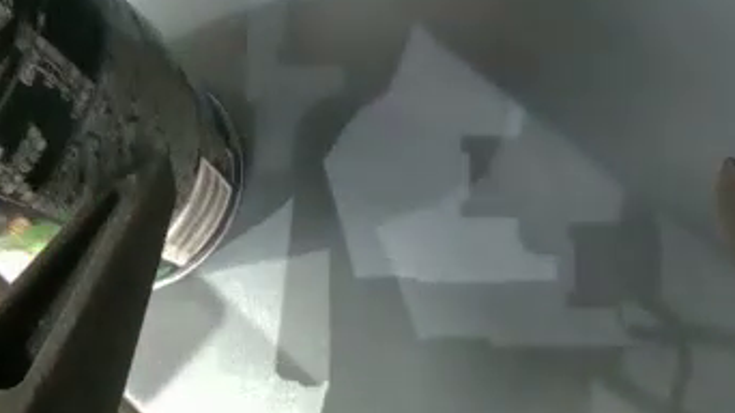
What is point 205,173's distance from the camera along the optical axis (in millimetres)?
185

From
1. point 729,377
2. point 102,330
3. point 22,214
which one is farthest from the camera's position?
point 729,377

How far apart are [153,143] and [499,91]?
0.398 feet

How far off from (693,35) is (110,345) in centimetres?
21.0

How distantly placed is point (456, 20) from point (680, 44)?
0.075 m

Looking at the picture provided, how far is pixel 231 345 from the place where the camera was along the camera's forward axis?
0.698ft

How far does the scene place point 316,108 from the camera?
22.9cm

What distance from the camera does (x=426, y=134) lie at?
0.741ft

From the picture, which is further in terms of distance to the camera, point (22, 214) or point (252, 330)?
point (252, 330)

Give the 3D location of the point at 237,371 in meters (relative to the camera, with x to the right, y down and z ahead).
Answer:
(-0.038, 0.049, 0.211)

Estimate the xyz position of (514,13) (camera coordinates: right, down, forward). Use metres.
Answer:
(0.050, -0.065, 0.234)

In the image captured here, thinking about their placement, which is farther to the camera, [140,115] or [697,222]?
[697,222]

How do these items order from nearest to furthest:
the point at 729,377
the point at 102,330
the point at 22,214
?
the point at 102,330, the point at 22,214, the point at 729,377

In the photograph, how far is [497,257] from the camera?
216mm

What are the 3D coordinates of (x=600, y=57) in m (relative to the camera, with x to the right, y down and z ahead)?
(0.078, -0.050, 0.229)

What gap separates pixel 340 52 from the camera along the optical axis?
23.4 centimetres

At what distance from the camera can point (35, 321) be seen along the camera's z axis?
0.289 feet

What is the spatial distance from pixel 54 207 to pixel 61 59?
28mm

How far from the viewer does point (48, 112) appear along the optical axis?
0.113m

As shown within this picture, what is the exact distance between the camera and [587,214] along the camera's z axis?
0.218 meters

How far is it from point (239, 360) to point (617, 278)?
0.117 metres

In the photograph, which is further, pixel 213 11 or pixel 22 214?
pixel 213 11

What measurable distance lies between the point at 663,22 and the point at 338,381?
0.518ft
